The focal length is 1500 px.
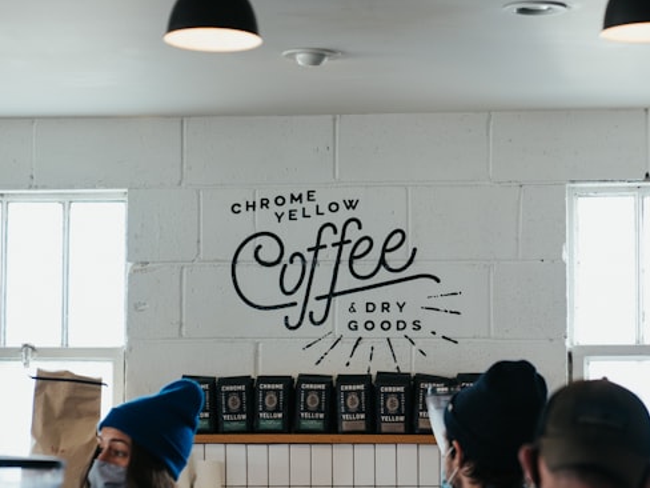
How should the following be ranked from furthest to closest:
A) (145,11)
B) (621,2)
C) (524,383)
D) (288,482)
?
(288,482) > (145,11) > (621,2) > (524,383)

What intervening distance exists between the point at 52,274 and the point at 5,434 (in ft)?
2.30

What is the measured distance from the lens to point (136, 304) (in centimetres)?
616

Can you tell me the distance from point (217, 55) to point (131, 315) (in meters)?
1.37

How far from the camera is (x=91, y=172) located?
20.6 ft

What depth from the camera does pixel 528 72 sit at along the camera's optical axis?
5462mm

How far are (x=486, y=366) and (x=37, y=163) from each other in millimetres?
2050

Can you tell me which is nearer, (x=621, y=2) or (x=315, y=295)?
(x=621, y=2)

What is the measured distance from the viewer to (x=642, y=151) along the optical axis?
607 centimetres

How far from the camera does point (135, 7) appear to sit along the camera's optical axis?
4675mm

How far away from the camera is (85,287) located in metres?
6.32

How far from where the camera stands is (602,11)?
4.68 m

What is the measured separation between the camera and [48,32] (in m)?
4.97

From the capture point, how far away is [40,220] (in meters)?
6.38

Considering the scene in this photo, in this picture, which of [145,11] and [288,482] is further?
[288,482]

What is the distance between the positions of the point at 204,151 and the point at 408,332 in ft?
3.71

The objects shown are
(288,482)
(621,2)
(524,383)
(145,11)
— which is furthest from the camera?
(288,482)

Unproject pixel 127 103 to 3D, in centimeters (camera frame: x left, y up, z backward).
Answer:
(79, 56, -601)

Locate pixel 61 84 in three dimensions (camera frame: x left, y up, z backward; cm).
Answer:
(99, 60, -569)

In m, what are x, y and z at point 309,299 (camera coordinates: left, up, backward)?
(0.06, -0.23, -6.11)

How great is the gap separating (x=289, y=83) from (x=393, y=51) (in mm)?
608

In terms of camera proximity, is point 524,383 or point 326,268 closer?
point 524,383

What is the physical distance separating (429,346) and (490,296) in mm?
318
